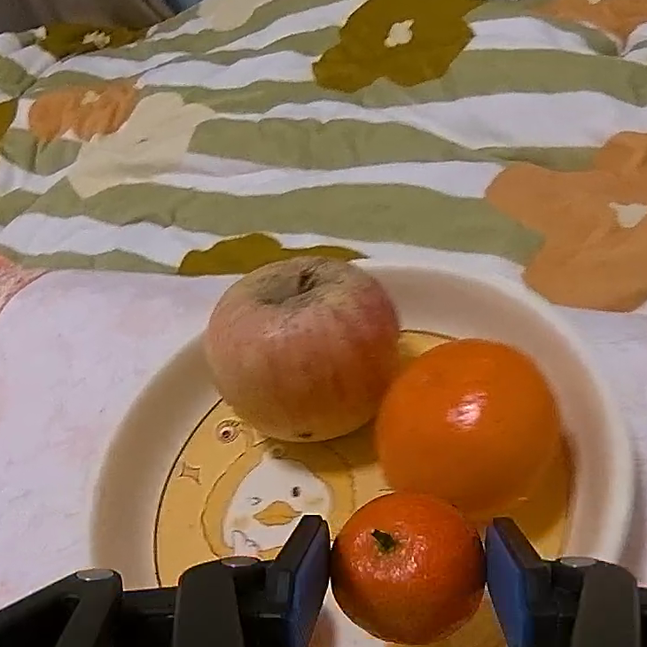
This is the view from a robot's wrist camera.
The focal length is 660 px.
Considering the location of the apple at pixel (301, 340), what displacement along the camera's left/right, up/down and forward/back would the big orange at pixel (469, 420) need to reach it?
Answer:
2.1 inches to the left, 1.0 inches up, 0.8 inches forward
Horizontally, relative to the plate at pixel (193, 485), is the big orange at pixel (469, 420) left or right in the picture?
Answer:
right
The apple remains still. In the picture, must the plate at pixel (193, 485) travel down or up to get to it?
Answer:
up
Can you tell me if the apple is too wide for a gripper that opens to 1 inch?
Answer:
yes
